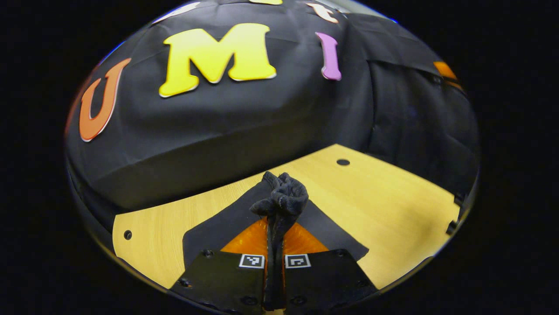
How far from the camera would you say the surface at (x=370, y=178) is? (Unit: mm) 391
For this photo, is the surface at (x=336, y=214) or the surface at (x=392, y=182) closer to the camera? surface at (x=336, y=214)
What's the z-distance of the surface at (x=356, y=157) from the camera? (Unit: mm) 527
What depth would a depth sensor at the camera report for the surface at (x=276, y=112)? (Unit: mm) 460
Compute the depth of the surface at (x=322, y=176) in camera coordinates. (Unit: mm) 445
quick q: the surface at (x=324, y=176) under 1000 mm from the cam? Yes.
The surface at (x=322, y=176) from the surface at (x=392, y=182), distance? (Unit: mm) 254
